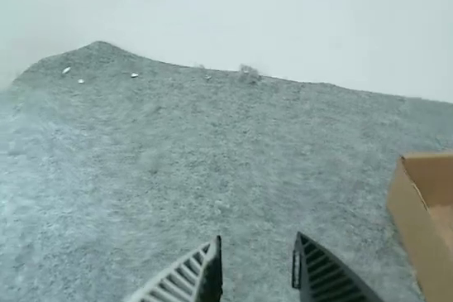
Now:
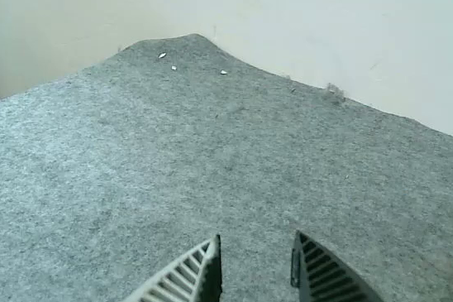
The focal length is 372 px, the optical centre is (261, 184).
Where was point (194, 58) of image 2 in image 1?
[102, 66]
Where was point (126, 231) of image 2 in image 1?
[52, 260]
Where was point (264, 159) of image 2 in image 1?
[188, 154]
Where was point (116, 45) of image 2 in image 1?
[20, 69]
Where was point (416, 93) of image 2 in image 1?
[326, 58]
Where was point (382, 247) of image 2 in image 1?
[315, 215]
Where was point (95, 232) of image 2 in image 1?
[20, 269]
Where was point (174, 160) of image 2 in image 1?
[95, 175]
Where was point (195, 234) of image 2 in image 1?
[127, 246]
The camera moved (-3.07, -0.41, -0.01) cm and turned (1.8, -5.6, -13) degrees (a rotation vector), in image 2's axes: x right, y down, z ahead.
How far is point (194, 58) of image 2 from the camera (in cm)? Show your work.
In image 1: (102, 66)
Lens distortion: small
Without the rotation = (102, 66) rotated by (-1.8, 5.6, 13) degrees = (172, 55)
Parallax in x = 172 - 194 = -22 px
Pixels from centre = 172 - 261 = -89 px
Depth = (focal length * move right - pixels from centre * move ahead) / parallax = (372 * (-3.07) - (-89) * (-0.01)) / (-22) = (-1142.04 - 0.89) / (-22) = -1142.93 / (-22) = 52.0 cm
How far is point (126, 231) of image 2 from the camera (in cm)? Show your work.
In image 1: (52, 260)
Lens distortion: small
Without the rotation = (52, 260) rotated by (-1.8, 5.6, 13) degrees = (84, 225)
Parallax in x = 84 - 126 = -42 px
Pixels from centre = 84 - 261 = -177 px
Depth = (focal length * move right - pixels from centre * move ahead) / parallax = (372 * (-3.07) - (-177) * (-0.01)) / (-42) = (-1142.04 - 1.77) / (-42) = -1143.81 / (-42) = 27.2 cm
